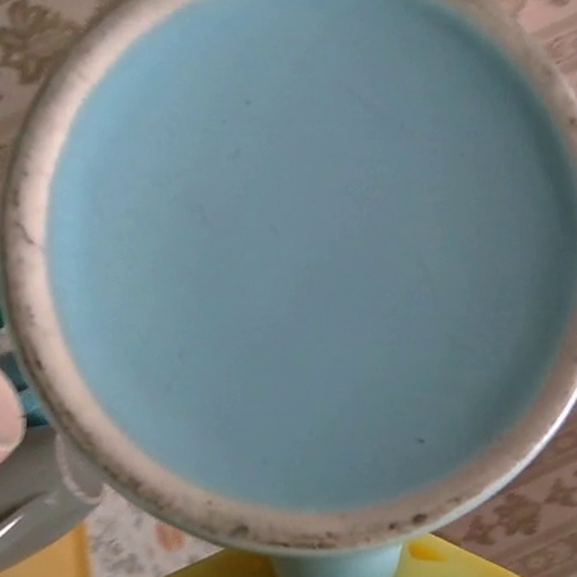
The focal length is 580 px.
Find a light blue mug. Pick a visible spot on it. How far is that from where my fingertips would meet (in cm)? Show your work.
Where the fingertips would meet: at (332, 559), depth: about 9.4 cm
Light blue mug: at (310, 315), depth: about 5.5 cm
Ahead = object depth - fingertip depth = 5.5 - 9.4 = -3.9 cm
Right of the fingertips: about -0.3 cm
Down from the fingertips: about -3.7 cm
Total distance = sqrt(ahead^2 + right^2 + down^2) = sqrt((-3.9)^2 + (-0.3)^2 + (-3.7)^2) = 5.4 cm
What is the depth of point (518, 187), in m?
0.06
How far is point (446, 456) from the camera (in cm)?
5.4
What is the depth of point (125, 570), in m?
0.57
